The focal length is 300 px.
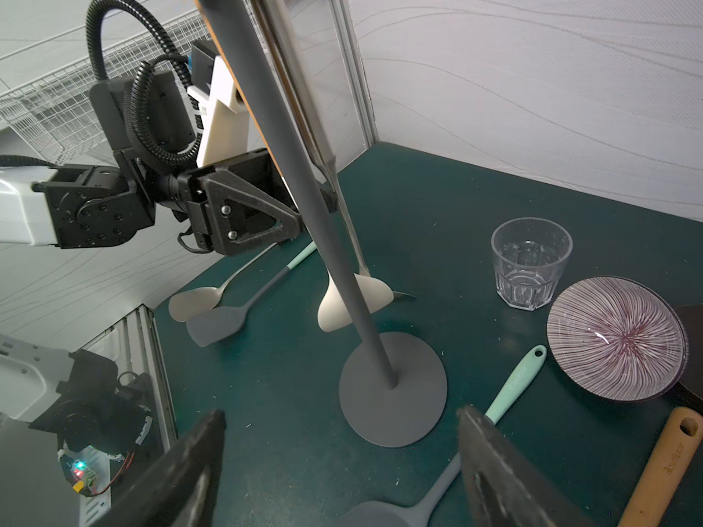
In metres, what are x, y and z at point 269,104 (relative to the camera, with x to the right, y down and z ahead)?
(-0.046, -0.083, 0.161)

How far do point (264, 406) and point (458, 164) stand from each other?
0.618 metres

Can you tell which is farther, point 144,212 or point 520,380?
point 520,380

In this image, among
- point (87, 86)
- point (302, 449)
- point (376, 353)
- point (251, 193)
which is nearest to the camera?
point (251, 193)

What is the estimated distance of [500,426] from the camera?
0.338m

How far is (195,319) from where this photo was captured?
545mm

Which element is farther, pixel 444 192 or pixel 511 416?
pixel 444 192

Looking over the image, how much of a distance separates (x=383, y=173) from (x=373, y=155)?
10.2cm

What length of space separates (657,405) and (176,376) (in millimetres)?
645

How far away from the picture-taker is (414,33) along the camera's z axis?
601 mm

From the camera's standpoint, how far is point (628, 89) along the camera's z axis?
0.429 meters

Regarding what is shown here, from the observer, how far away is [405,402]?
1.237 ft

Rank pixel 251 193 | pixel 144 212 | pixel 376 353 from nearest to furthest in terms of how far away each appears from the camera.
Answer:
pixel 251 193, pixel 144 212, pixel 376 353

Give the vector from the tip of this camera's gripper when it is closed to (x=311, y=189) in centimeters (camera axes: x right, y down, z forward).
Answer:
(-2.3, -9.5, 9.9)

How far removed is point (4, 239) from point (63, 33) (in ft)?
1.295

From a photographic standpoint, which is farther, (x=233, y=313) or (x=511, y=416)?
(x=233, y=313)

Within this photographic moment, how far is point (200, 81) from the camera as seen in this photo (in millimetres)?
232

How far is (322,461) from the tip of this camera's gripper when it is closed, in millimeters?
316

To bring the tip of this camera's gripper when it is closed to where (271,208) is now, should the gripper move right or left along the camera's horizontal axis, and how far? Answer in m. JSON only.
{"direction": "left", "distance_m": 0.060}

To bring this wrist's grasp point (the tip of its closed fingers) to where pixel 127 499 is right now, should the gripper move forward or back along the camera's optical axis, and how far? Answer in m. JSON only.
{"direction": "back", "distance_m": 0.037}

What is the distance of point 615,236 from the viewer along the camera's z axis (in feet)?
1.511

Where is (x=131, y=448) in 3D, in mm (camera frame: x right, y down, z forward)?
(-314, 245, 412)

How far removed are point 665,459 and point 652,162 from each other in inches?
15.31

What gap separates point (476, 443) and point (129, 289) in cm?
77.1

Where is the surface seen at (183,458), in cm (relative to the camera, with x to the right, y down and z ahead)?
(-4.1, 4.4, 7.1)

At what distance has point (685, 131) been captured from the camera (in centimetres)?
41.3

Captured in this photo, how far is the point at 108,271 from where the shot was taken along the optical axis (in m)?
0.603
